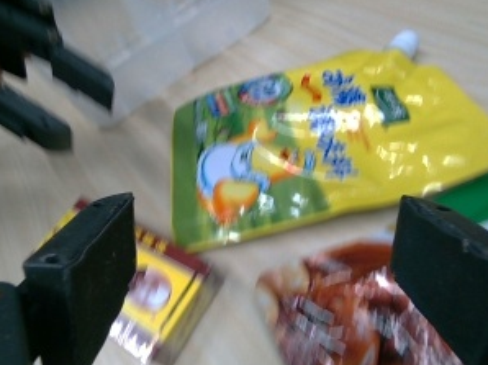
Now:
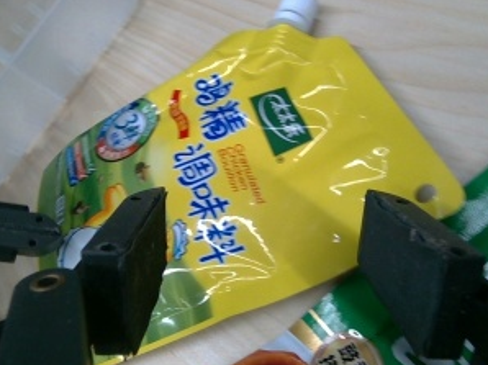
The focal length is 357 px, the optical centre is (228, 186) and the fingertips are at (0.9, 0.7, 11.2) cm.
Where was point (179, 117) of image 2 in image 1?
[312, 88]
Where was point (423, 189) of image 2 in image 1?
out of view
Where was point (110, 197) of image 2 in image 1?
[253, 126]
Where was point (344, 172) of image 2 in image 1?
[436, 138]
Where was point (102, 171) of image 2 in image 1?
[245, 110]
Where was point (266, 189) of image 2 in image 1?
[374, 141]
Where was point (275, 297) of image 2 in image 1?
[382, 202]
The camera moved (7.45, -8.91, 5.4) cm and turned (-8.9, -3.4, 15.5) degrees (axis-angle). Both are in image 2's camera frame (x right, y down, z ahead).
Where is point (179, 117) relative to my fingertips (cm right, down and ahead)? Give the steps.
In image 1: (312, 88)
Lens distortion: small
Corrected for the turn = (312, 88) rotated by (8.9, 3.4, -15.5) degrees = (301, 0)
Shift in x = 301 - 179 = 122 px
Pixels from centre = 301 - 228 = 73 px
Depth = (focal length × move right - pixels from centre × move ahead) / shift = (357 × 7.45 - 73 × 5.4) / 122 = (2659.65 - 394.2) / 122 = 2265.45 / 122 = 18.6 cm
Right of the camera = (x - centre x) × depth / focal length = (179 - 228) × 18.6 / 357 = -2.6 cm
Down from the camera = (y - centre y) × depth / focal length = (117 - 186) × 18.6 / 357 = -3.6 cm
From the fingertips = (right, down, depth) - fingertips = (-2.6, -3.6, 18.6) - (0.9, 0.7, 11.2) = (-3.5, -4.3, 7.4) cm
Would the fingertips close on that exact spot? no
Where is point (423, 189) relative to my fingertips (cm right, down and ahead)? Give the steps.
In image 1: out of view, so can't triangulate
Estimated depth ≈ 12.1 cm
Right of the camera = (x - centre x) × depth / focal length = (423 - 228) × 12.1 / 357 = 6.6 cm
Down from the camera = (y - centre y) × depth / focal length = (189 - 186) × 12.1 / 357 = 0.1 cm
From the fingertips = (right, down, depth) - fingertips = (6.6, 0.1, 12.1) - (0.9, 0.7, 11.2) = (5.7, -0.6, 0.9) cm
Would the fingertips close on that exact spot? no
